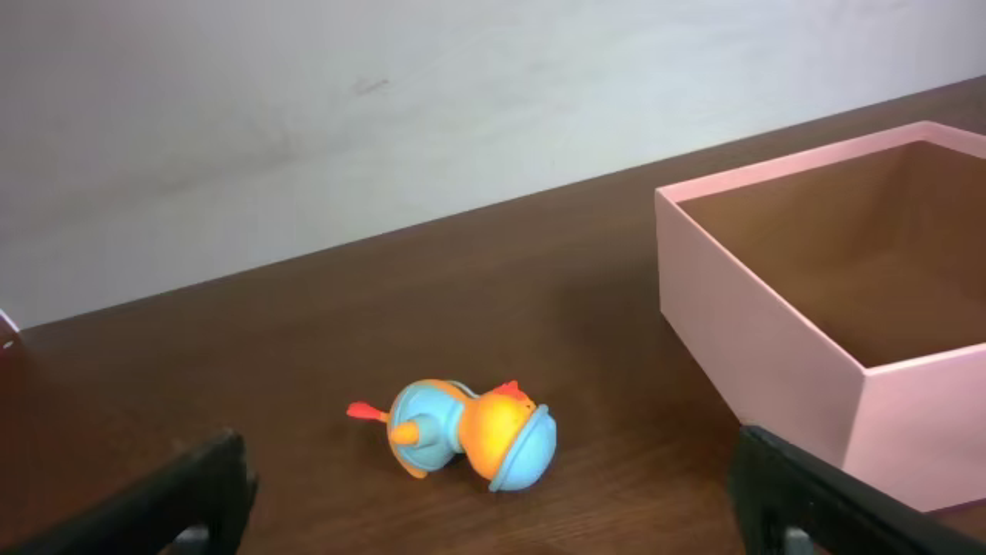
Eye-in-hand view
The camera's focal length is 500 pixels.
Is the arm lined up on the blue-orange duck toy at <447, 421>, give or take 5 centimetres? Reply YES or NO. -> NO.
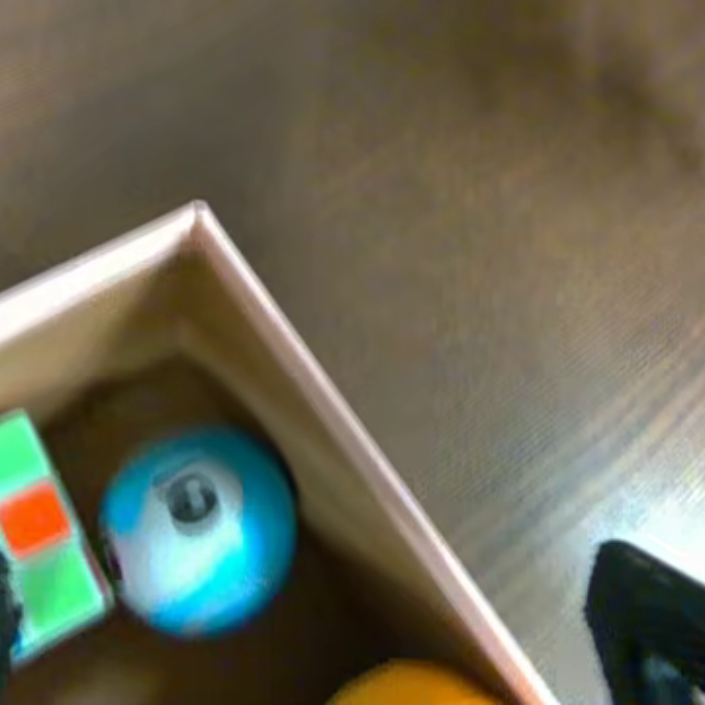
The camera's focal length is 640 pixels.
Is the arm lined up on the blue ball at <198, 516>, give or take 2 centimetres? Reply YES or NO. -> NO.
